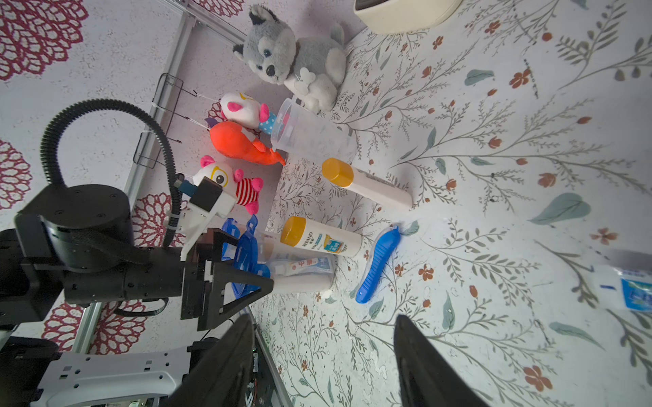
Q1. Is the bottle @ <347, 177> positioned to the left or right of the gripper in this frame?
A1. Right

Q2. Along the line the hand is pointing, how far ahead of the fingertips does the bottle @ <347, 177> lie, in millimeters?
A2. 155 mm

